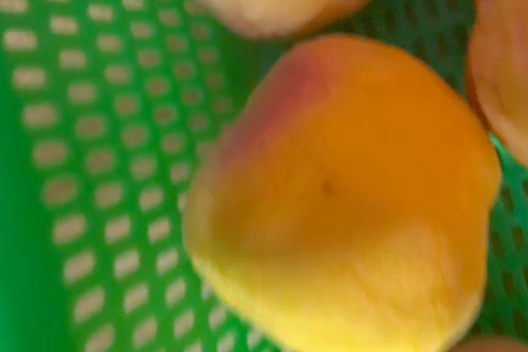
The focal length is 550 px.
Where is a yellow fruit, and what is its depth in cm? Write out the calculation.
Position in the image: (338, 208)
Opposite edges: (269, 337), (450, 88)
Apparent size = sqrt((450 - 269)^2 + (337 - 88)^2) = 308 px
True size ≈ 6.4 cm
Depth = focal length * true size / apparent size = 550 * 6.4 / 308 = 11.4 cm
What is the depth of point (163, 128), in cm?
14.4
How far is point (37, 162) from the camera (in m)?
0.116
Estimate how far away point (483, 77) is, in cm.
12.5
